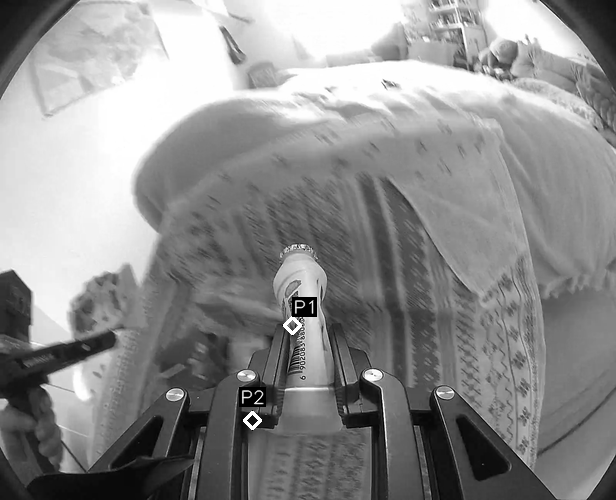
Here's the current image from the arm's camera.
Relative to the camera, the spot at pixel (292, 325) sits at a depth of 4.4 in.
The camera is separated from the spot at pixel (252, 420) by 2.4 in.
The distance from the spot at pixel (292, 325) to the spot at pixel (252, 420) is 2.2 in.
